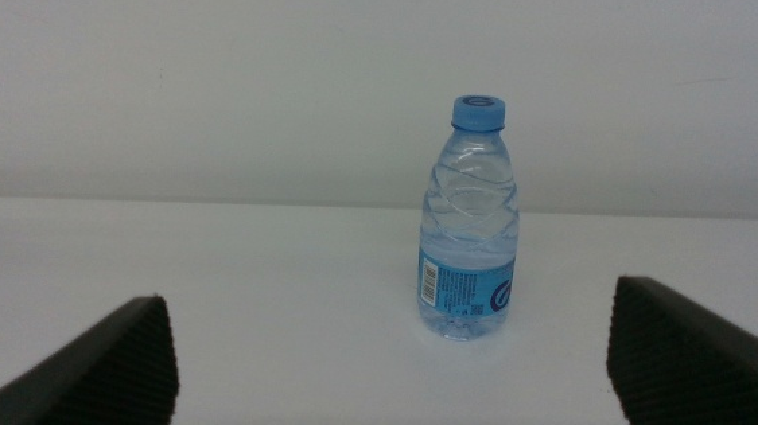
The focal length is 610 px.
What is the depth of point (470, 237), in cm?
37.1
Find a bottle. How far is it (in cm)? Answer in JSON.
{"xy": [469, 230], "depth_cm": 37.0}
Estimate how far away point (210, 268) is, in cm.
51.5
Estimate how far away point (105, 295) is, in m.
0.47
